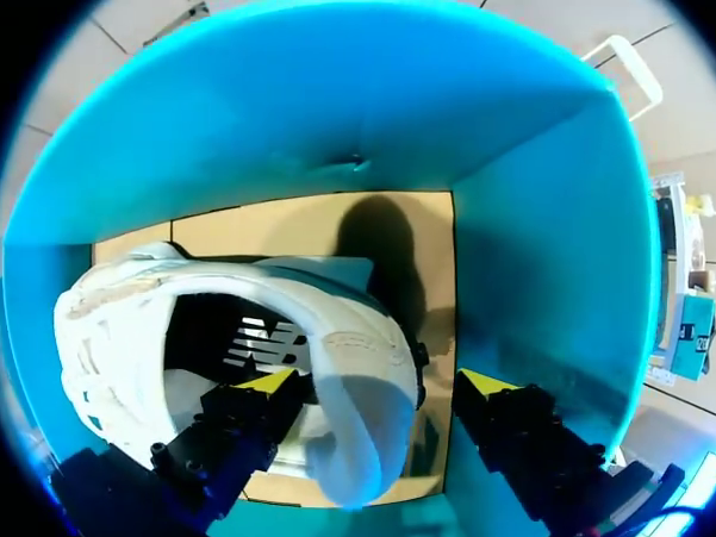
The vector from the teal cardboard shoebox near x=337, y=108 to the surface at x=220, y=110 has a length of 3.6 centimetres.
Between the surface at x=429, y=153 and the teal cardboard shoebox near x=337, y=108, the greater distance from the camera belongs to the surface at x=429, y=153.
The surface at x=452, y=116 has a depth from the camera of 6.8 centimetres.
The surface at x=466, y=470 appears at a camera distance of 13.2 centimetres.
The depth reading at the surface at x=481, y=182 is 11.8 centimetres.
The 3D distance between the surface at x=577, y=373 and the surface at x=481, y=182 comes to 10.4 centimetres.
